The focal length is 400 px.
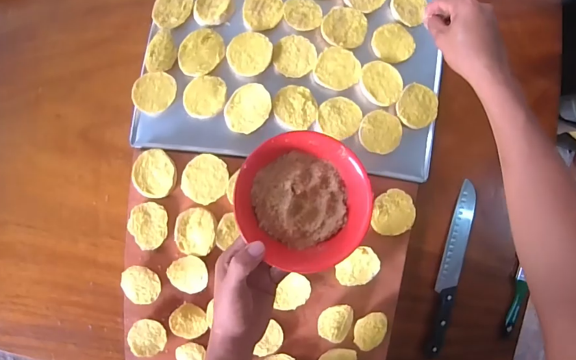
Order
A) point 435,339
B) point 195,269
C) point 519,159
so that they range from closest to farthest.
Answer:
point 519,159 → point 195,269 → point 435,339

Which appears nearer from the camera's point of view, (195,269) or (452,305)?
(195,269)

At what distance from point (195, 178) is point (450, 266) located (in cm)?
42.4

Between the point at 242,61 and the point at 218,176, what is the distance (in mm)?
167

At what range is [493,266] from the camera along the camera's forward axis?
2.011 feet

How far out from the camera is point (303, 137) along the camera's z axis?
420 mm

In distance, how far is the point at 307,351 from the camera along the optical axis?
56.4 cm

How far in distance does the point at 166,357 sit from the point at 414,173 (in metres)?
0.477

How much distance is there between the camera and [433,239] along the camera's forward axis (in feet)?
2.015

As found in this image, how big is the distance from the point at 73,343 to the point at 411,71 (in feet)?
2.316

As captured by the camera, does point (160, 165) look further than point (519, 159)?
Yes

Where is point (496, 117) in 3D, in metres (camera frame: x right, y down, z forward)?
(0.202, -0.069, 0.357)

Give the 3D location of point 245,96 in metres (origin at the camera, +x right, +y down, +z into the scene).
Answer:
(-0.061, -0.118, 0.557)

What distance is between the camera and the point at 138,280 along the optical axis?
0.530 m

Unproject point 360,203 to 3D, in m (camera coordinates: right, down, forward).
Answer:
(0.079, 0.025, 0.428)

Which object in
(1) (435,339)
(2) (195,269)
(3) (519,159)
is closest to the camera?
(3) (519,159)

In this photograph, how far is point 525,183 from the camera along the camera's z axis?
333mm

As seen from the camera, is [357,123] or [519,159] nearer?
[519,159]

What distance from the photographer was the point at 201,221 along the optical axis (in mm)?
547

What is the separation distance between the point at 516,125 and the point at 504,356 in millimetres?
524

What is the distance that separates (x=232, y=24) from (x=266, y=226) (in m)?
0.335

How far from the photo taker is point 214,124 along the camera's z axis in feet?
1.901

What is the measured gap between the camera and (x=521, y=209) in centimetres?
33.6
